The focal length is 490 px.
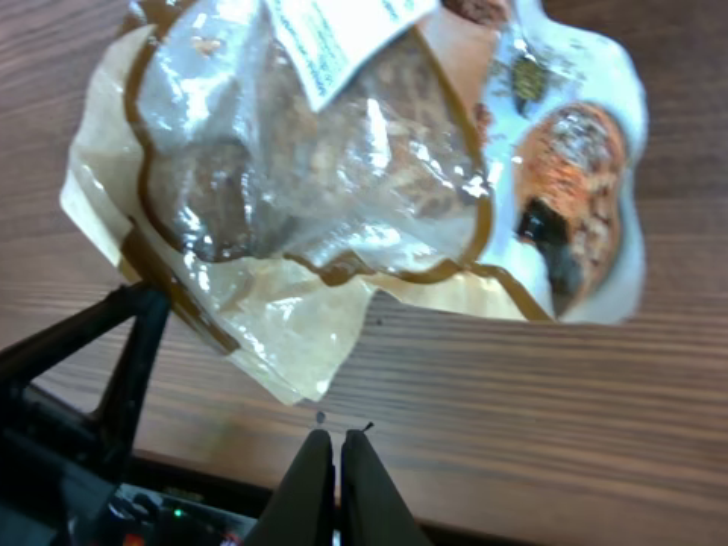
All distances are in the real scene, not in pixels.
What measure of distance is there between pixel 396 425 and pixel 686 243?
0.172 metres

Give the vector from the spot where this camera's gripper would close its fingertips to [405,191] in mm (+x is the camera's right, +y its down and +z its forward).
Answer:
(18, -59, 54)

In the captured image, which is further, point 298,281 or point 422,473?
point 422,473

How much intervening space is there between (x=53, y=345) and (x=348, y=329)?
0.370ft

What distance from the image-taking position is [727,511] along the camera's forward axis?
0.234m

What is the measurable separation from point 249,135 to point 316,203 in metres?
0.031

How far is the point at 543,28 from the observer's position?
0.395 feet

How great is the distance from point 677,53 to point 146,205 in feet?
0.585

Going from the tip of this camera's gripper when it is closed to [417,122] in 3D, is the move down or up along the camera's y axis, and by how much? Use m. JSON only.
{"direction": "up", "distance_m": 0.076}

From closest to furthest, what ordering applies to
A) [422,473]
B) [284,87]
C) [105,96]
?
[284,87] < [105,96] < [422,473]

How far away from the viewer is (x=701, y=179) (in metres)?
0.140

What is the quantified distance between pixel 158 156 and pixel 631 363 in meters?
0.195

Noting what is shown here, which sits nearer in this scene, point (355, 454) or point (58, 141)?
point (355, 454)

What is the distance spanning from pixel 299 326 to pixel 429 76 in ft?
0.372

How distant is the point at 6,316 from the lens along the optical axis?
0.345 m

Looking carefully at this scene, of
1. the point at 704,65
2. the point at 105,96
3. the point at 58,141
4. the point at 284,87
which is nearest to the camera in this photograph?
the point at 704,65

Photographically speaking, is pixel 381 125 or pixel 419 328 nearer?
pixel 381 125

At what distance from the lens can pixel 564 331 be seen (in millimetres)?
192

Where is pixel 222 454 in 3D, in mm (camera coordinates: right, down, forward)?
(-114, 145, 387)

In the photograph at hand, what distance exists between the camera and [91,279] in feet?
0.898

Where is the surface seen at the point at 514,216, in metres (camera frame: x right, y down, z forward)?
(0.042, -0.016, 0.141)

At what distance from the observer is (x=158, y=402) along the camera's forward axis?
1.175ft

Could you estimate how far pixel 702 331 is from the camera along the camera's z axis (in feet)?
0.569

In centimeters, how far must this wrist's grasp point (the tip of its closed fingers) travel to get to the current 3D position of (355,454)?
1.6

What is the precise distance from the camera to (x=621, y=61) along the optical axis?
0.120m

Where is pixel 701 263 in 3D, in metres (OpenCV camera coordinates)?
(0.104, -0.003, 0.157)

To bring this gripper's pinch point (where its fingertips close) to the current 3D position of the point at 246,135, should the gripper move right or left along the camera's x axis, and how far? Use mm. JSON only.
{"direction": "left", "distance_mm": 34}
